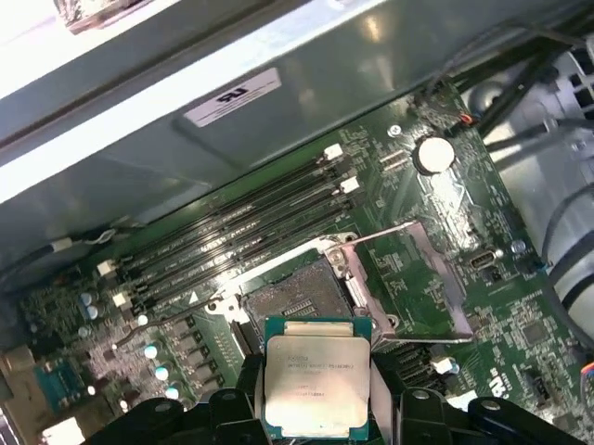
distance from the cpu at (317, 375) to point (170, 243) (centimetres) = 12.8
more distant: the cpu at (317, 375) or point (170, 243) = point (170, 243)
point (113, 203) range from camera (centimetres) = 16.9
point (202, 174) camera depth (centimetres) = 18.5
